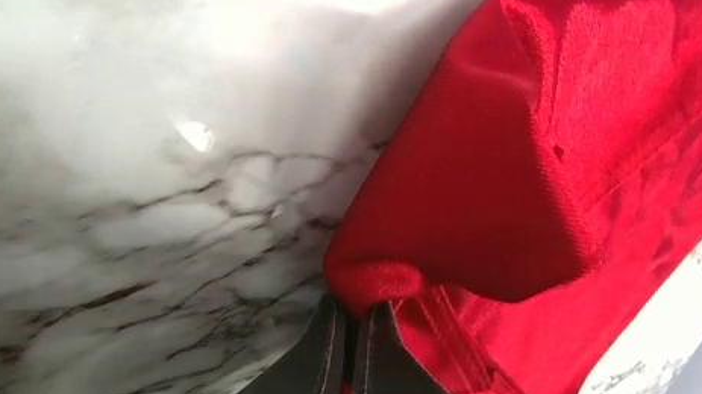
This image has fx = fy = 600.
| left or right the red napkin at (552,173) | Right. |
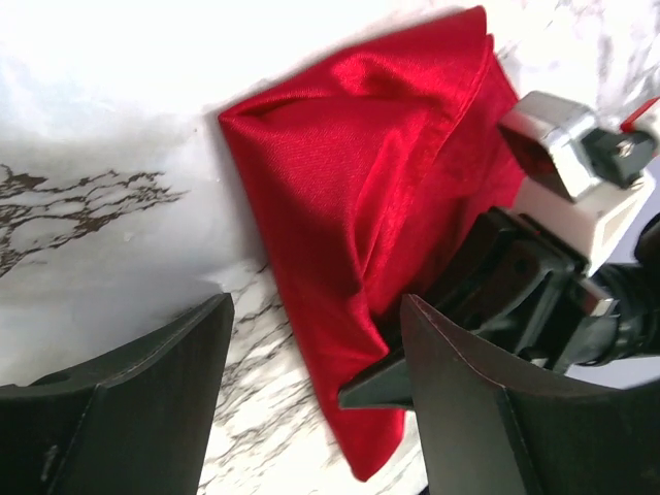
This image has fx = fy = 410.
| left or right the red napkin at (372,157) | Right. |
